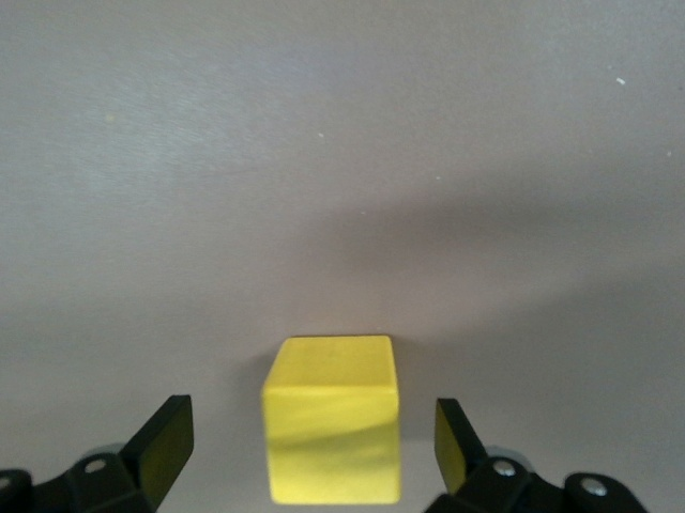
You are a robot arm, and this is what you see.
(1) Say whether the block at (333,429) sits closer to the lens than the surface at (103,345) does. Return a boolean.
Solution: true
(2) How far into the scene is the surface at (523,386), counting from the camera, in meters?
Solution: 0.194 meters
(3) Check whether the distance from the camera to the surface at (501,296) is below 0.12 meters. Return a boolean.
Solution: false
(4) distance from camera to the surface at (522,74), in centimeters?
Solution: 16.5 centimeters
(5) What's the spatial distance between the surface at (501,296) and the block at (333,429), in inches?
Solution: 3.7 inches
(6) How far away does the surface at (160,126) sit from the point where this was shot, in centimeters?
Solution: 17.7 centimeters
